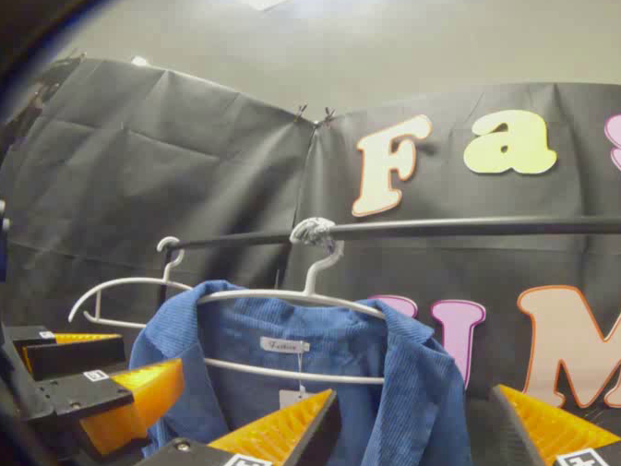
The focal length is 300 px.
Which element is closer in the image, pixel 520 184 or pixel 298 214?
pixel 520 184

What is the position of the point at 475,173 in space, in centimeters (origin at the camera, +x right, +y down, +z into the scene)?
(39.6, -18.1, 63.9)

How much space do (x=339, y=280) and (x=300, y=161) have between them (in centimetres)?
57.2

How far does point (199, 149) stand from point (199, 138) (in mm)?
43

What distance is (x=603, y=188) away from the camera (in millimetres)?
399

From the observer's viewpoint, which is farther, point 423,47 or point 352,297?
point 423,47

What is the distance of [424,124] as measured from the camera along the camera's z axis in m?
0.83

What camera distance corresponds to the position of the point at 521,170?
55.5 centimetres

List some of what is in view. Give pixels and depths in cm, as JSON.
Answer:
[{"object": "rail", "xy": [485, 227], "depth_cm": 21.5}, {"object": "shirt", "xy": [375, 448], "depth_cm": 20.9}]

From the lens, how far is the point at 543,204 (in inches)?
19.06

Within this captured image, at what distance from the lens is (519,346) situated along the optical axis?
400 millimetres

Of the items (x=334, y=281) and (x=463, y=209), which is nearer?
(x=463, y=209)

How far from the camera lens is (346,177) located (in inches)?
37.57

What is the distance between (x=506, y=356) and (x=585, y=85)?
98.1 centimetres

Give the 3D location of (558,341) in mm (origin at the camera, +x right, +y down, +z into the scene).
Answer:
(414, 210, 339)

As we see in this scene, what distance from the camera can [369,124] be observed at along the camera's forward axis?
3.404ft

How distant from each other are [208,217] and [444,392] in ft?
2.37

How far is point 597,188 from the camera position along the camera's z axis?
411 millimetres
